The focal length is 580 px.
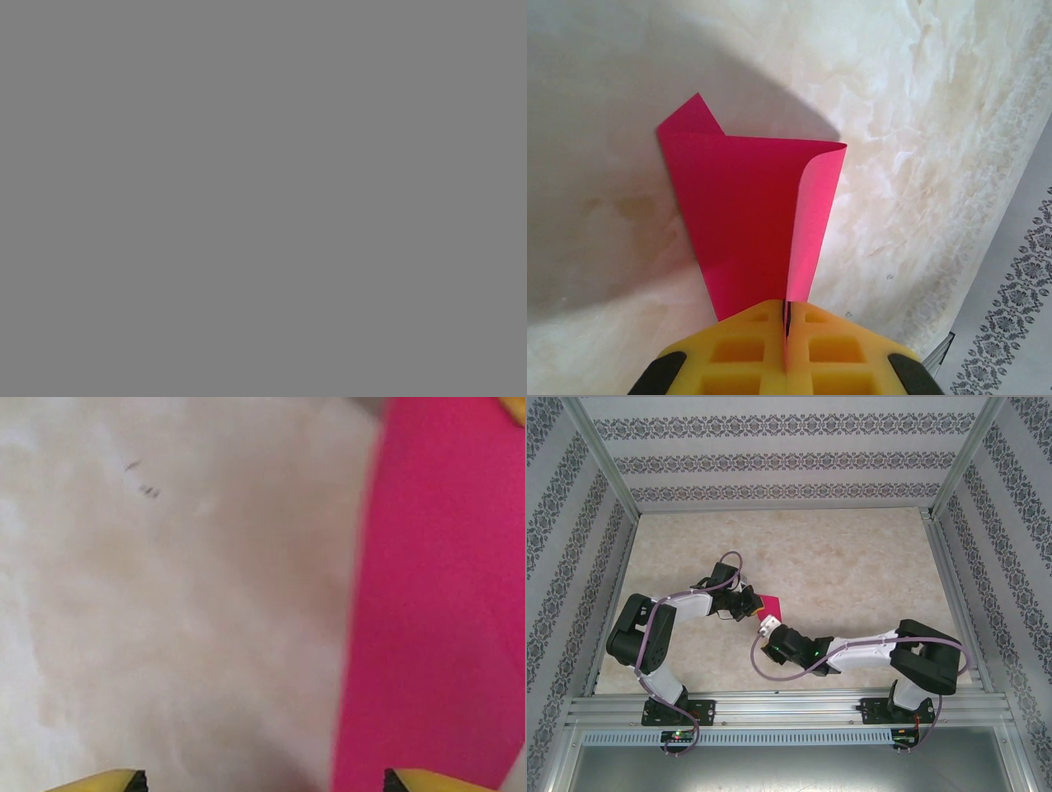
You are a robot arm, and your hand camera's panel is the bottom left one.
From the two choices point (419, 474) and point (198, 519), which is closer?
point (419, 474)

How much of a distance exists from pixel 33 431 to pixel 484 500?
12.7 centimetres

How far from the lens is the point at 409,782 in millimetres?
83

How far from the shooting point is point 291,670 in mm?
150

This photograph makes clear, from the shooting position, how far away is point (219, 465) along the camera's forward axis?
17.0 cm

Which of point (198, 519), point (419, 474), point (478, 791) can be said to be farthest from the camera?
point (198, 519)

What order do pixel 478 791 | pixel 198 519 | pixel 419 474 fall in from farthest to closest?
1. pixel 198 519
2. pixel 419 474
3. pixel 478 791

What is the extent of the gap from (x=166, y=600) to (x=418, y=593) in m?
0.067

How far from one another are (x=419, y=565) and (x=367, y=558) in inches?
0.63

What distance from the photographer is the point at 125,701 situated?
0.472 ft

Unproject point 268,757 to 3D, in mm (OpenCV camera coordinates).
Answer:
(2, 40, 142)

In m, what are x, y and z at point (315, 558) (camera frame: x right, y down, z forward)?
(0.015, -0.010, 0.162)

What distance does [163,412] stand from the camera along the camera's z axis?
6.87 inches

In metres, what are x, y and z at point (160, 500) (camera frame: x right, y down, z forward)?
(-0.029, -0.027, 0.164)

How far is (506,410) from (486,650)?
5.6 centimetres

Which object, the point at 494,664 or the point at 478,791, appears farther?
the point at 494,664

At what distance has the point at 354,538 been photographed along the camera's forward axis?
165 mm

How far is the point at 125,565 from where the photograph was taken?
15.7 cm

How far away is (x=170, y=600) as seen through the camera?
0.154 meters

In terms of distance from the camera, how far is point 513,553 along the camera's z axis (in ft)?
0.463

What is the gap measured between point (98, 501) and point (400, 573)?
89 millimetres

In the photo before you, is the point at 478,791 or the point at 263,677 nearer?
the point at 478,791

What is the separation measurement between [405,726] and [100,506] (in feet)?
0.328
